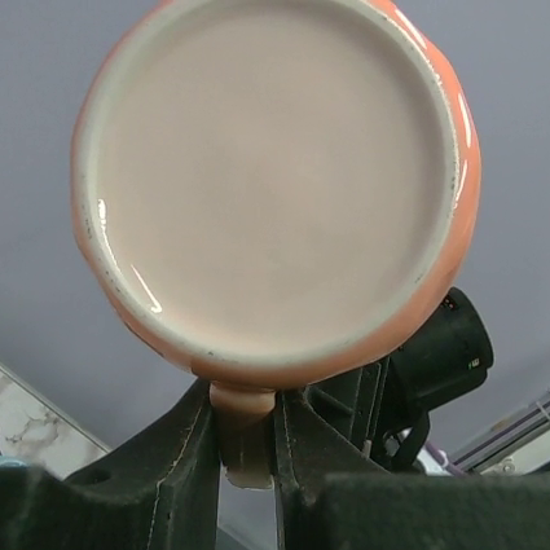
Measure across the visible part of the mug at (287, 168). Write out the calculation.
True size ≈ 7.7 cm
Edges: (107, 295), (445, 59)
Size in the image = √((445 − 107)² + (295 − 59)²) = 412 px
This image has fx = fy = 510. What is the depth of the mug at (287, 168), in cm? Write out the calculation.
Distance from the camera = focal length × true size / size in the image = 510 × 7.7 / 412 = 9.5 cm
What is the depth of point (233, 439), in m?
0.12
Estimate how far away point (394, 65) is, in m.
0.09
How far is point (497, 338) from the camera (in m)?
0.71
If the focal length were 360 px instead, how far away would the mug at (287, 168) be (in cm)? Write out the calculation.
Distance from the camera = focal length × true size / size in the image = 360 × 7.7 / 412 = 6.7 cm
